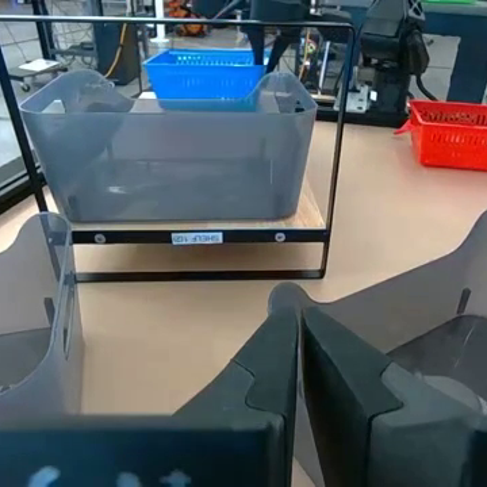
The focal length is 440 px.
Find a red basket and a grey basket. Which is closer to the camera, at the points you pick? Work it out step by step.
Red basket: pixel (482, 137), depth ≈ 51.6 cm
Grey basket: pixel (149, 160), depth ≈ 29.0 cm
Comparison: 29.0 < 51.6
Answer: grey basket
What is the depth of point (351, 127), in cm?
66.6
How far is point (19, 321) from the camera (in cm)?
29.8
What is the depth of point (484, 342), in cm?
28.9
